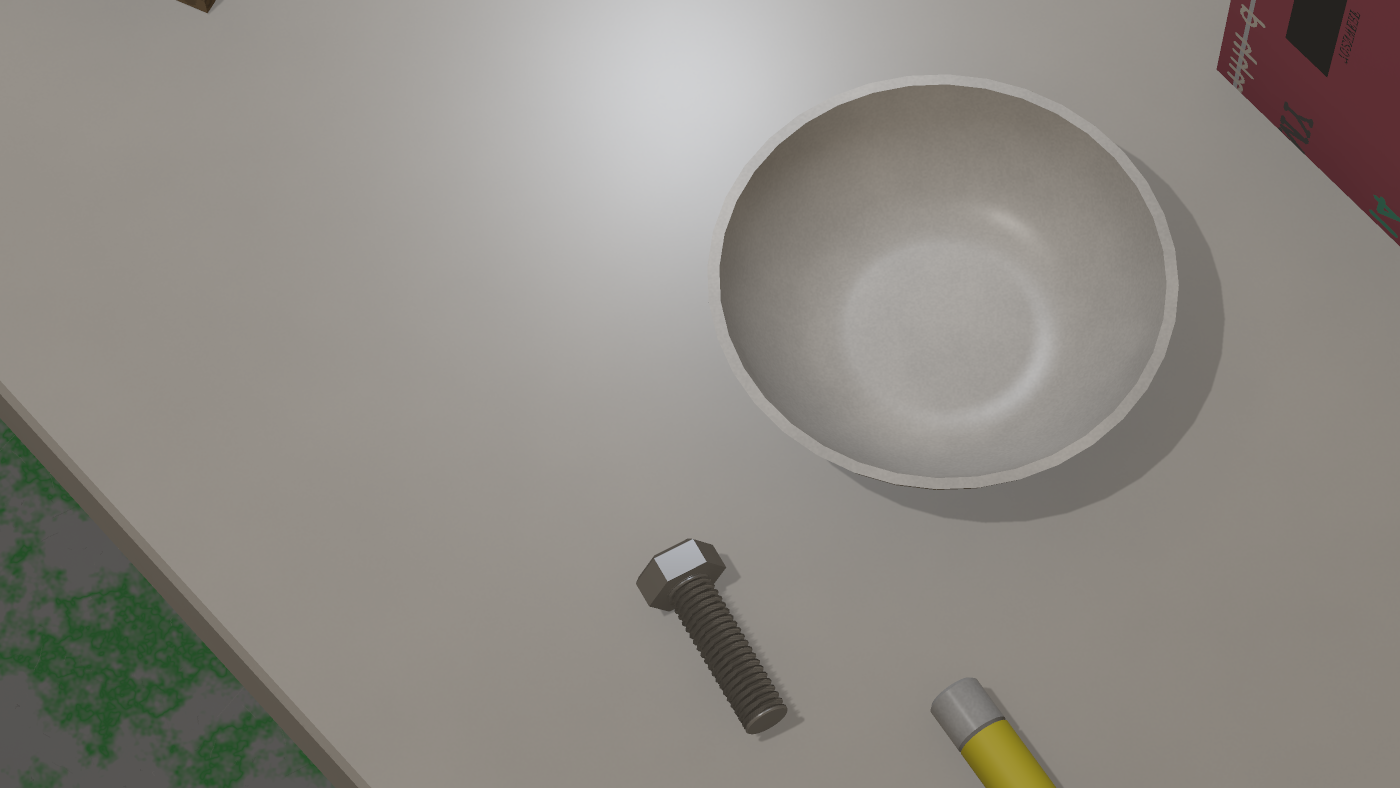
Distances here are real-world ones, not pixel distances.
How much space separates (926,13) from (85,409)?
0.247 m

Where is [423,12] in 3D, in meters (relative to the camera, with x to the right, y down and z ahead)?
(-0.074, -0.103, 1.001)

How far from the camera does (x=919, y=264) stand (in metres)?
0.960

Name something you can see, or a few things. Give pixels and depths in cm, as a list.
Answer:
- bolt (712, 629): 90.3 cm

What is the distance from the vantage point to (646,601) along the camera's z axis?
35.93 inches

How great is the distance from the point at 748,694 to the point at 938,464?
78 millimetres

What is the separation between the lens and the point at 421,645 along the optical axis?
91.9 cm

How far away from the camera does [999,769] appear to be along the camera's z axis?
0.888 meters

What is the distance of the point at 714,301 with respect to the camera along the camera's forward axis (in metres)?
0.925

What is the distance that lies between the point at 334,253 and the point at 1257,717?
0.265 meters

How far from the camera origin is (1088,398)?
931 millimetres

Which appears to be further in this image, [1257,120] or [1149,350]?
[1257,120]

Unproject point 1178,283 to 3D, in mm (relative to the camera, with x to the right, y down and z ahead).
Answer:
(119, -27, 925)

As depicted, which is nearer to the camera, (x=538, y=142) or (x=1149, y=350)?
(x=1149, y=350)

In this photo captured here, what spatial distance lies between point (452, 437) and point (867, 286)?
0.372 ft

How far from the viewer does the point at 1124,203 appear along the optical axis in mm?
943

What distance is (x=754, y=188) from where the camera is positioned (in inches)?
37.13
